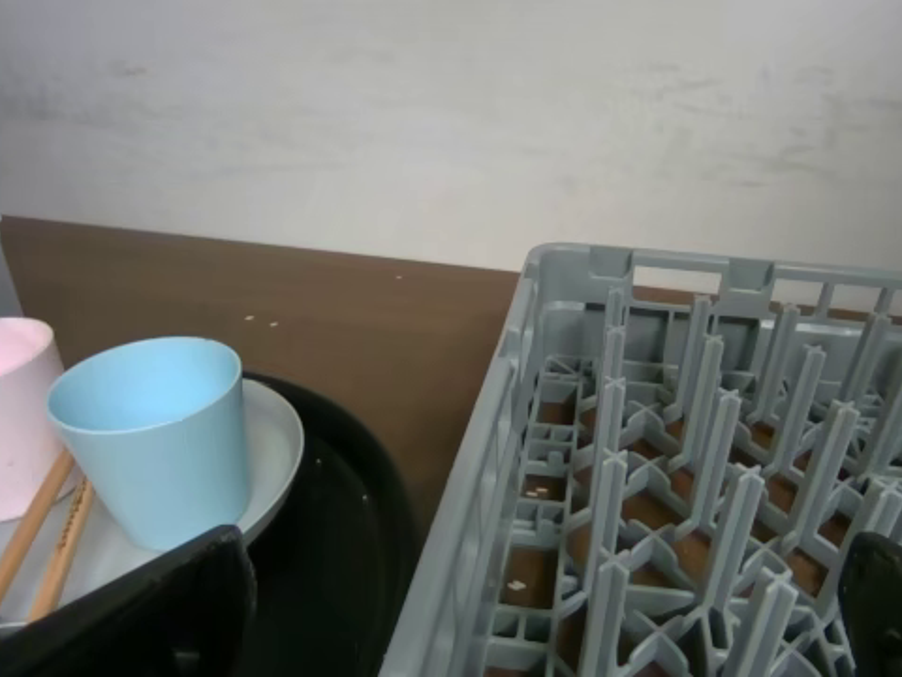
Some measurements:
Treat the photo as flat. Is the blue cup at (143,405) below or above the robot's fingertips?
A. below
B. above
B
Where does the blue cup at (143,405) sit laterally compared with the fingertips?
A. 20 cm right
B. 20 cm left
B
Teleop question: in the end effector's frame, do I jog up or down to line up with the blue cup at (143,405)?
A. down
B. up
A
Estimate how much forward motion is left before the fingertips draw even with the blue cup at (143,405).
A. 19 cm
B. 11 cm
A
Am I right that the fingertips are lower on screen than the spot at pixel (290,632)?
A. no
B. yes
A
